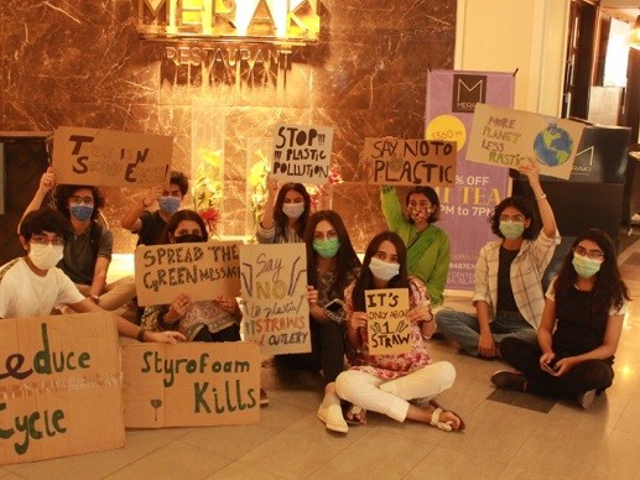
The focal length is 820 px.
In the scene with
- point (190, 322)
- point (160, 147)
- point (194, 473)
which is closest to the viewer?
point (194, 473)

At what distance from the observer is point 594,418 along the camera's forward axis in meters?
4.11

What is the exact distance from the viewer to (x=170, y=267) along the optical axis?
151 inches

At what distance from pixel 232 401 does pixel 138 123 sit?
13.2 feet

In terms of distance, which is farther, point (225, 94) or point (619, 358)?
point (225, 94)

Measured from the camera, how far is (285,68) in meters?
7.27

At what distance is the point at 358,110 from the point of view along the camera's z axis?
736 centimetres

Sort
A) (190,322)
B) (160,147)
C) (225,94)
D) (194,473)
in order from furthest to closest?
1. (225,94)
2. (160,147)
3. (190,322)
4. (194,473)

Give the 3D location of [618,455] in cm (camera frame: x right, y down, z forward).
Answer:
(132, 96, 369)

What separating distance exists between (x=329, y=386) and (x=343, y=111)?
3.88 meters

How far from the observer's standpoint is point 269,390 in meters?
4.27

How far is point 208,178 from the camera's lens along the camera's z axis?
6963 mm

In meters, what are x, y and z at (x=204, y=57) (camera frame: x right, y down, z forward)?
(-1.02, -1.62, 7.18)

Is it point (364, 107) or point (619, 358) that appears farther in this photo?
point (364, 107)

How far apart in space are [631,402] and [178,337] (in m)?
2.39

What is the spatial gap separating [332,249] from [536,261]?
130 cm

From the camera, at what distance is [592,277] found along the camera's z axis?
4227mm

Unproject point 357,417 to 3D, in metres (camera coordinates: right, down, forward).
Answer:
(0.17, 0.83, 3.85)

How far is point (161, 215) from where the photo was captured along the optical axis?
5.01 metres

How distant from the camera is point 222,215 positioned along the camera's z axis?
7449mm

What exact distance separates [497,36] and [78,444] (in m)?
5.41

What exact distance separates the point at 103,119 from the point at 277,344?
393 cm

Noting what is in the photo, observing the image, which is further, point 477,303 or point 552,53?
point 552,53
